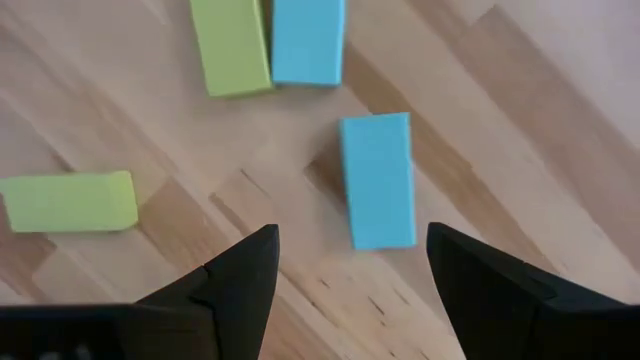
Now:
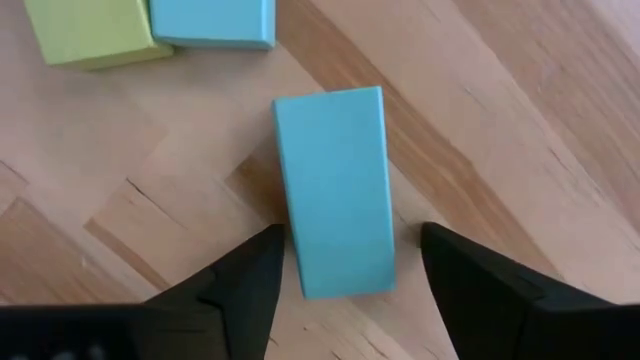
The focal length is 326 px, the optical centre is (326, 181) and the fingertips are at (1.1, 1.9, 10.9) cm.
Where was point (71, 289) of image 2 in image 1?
[194, 237]
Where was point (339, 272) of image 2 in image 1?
[376, 231]
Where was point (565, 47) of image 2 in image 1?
[531, 85]
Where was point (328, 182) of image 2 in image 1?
[372, 172]
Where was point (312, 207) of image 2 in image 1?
[361, 186]
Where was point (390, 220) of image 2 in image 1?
[411, 199]
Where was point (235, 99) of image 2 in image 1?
[313, 118]
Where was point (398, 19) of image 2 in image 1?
[420, 68]
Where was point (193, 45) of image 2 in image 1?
[291, 85]
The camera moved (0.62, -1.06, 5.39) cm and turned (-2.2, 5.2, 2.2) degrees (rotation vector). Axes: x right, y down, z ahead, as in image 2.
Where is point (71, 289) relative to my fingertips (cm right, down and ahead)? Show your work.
Match in image 1: (194, 237)
Lens distortion: small
Corrected for the turn = (194, 237) rotated by (2.2, -5.2, -2.2) degrees = (161, 232)
Shift in x = 161 - 71 = 90 px
Pixels from centre = 161 - 326 = -165 px
Depth = (focal length * move right - pixels from centre * move ahead) / shift = (326 * 0.62 - (-165) * 5.39) / 90 = (202.12 - (-889.35)) / 90 = 1091.47 / 90 = 12.1 cm
Right of the camera: about -9.6 cm
Down from the camera: about 4.1 cm
From the fingertips = (right, down, depth) - fingertips = (-9.6, 4.1, 12.1) - (1.1, 1.9, 10.9) = (-10.7, 2.2, 1.2) cm
Between the fingers? no
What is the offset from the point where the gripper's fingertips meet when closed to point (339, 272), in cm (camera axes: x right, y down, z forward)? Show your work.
Match in image 1: (376, 231)
Lens distortion: small
Corrected for the turn = (376, 231) rotated by (2.2, -5.2, -2.2) degrees = (347, 216)
Shift in y = 216 - 272 = -56 px
Pixels from centre = 216 - 181 = 35 px
Depth = (focal length * move down - pixels from centre * move ahead) / shift = (326 * (-1.06) - 35 * 5.39) / (-56) = (-345.56 - 188.65) / (-56) = -534.21 / (-56) = 9.5 cm
Right of the camera = (x - centre x) * depth / focal length = (339 - 326) * 9.5 / 326 = 0.4 cm
Down from the camera = (y - centre y) * depth / focal length = (272 - 181) * 9.5 / 326 = 2.7 cm
From the fingertips = (right, down, depth) - fingertips = (0.4, 2.7, 9.5) - (1.1, 1.9, 10.9) = (-0.7, 0.8, -1.4) cm
Between the fingers? yes
